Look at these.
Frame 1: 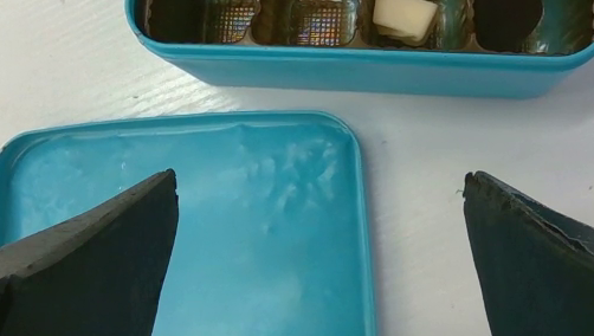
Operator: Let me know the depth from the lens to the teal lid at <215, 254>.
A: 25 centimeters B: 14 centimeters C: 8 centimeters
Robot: A
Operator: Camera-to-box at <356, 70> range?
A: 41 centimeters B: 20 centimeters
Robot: B
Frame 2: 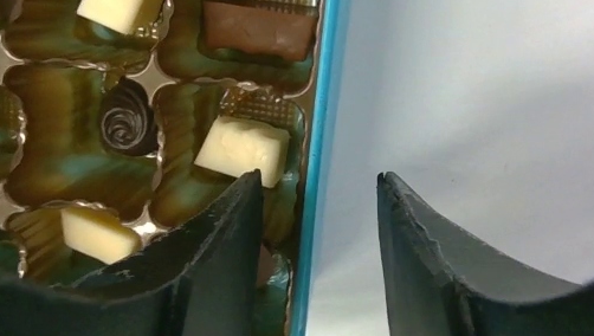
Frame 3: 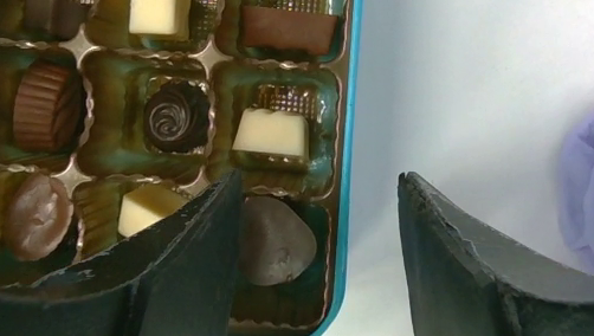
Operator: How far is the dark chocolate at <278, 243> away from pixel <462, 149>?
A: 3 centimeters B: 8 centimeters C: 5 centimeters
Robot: B
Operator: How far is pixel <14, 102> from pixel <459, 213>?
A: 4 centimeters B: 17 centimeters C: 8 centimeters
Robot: B
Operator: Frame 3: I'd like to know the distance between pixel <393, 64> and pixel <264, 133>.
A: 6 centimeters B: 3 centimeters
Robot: A
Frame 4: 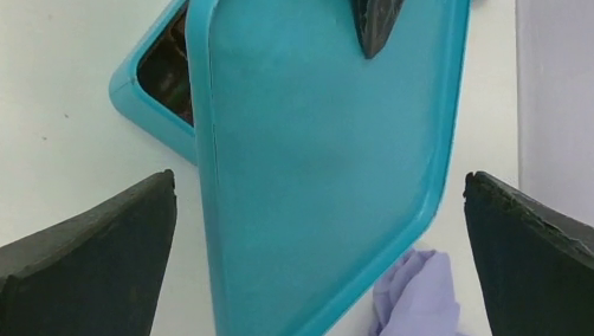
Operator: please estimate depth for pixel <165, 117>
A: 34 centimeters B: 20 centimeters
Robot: A
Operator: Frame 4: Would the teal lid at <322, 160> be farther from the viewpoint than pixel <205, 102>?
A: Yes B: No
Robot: A
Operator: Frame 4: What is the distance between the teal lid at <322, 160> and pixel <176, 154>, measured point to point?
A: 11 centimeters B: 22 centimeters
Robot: B
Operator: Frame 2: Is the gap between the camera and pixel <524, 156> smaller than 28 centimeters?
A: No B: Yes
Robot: B
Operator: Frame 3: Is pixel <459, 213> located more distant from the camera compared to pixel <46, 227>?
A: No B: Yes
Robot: A
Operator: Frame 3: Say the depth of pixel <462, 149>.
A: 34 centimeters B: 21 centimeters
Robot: B
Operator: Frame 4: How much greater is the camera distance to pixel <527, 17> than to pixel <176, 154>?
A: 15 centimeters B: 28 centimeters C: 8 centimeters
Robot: B
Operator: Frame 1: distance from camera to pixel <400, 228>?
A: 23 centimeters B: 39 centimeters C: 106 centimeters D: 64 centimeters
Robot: A
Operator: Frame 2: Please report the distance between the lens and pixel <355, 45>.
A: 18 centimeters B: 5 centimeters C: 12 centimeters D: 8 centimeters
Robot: A
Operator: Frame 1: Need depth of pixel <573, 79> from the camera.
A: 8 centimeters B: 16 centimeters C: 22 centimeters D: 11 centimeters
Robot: C
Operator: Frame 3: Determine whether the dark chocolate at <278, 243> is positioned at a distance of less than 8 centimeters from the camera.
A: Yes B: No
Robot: B
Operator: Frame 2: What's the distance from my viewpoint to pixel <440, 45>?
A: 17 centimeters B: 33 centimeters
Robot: A
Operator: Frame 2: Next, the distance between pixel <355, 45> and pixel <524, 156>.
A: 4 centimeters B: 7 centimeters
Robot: B
